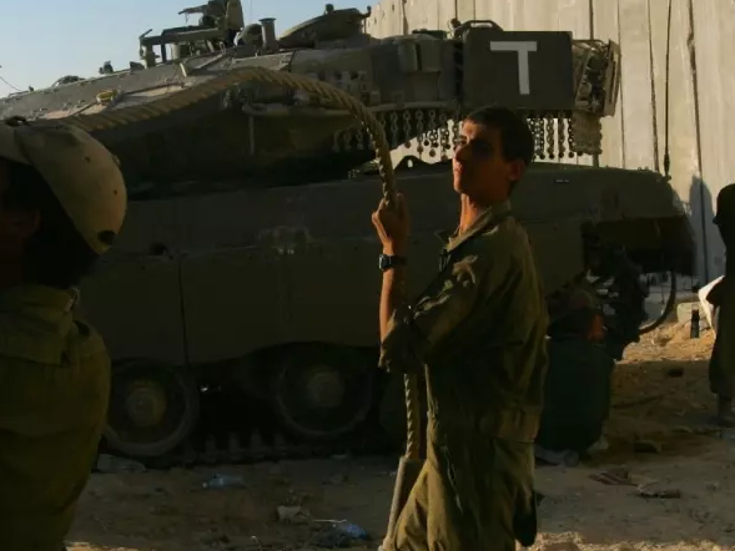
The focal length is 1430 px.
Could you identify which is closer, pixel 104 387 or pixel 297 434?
pixel 104 387

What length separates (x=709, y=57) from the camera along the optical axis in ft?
47.3

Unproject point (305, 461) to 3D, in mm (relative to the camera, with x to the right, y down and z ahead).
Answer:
(-358, 1063, 8150)

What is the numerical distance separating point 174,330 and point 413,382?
176 inches

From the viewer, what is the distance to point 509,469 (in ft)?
11.4

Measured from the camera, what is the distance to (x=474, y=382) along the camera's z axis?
3.53 m

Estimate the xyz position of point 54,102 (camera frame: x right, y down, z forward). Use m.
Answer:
(-2.14, -1.18, 9.65)

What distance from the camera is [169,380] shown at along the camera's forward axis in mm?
8137

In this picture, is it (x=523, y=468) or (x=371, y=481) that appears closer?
(x=523, y=468)

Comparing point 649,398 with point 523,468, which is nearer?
point 523,468

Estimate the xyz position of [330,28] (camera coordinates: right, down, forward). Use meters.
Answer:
(-0.25, -1.63, 9.40)

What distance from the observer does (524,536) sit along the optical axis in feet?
11.5

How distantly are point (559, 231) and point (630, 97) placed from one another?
29.9 ft

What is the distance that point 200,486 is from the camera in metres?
7.51

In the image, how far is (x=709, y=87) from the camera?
14527 millimetres

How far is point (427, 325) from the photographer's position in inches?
135

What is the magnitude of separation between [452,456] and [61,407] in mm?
1711

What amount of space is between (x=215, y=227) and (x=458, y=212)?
1389 mm

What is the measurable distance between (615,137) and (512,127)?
1460cm

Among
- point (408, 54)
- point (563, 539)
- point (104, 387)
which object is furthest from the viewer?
point (408, 54)

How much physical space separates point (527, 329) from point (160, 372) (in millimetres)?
4845

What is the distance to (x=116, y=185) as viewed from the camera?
197cm

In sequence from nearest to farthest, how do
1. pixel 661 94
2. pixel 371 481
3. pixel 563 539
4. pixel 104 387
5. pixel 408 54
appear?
pixel 104 387, pixel 563 539, pixel 371 481, pixel 408 54, pixel 661 94
